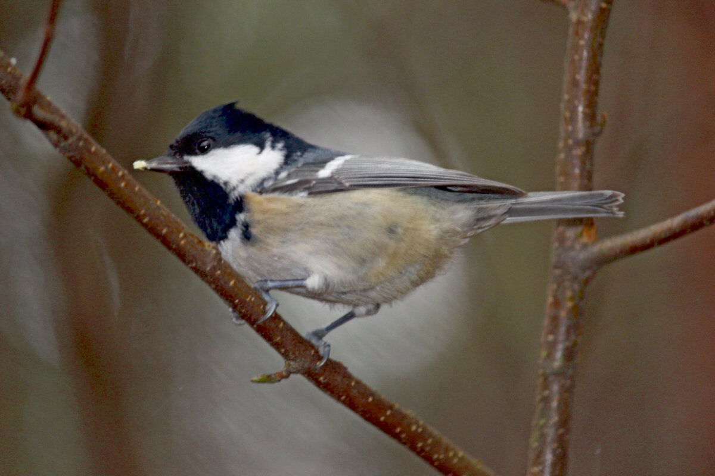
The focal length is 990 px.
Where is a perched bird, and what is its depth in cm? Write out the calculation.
Location: (337, 213)
Edge pixels: (133, 163), (619, 213)
Span in pixels = sqrt((619 - 133)**2 + (213 - 163)**2) = 489 px
True span ~ 10.8 cm
Distance from the camera = focal length * true span / span in pixels = 990 * 10.8 / 489 = 21.9 cm
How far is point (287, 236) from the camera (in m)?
0.214
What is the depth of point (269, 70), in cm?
27.4
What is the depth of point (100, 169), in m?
0.172
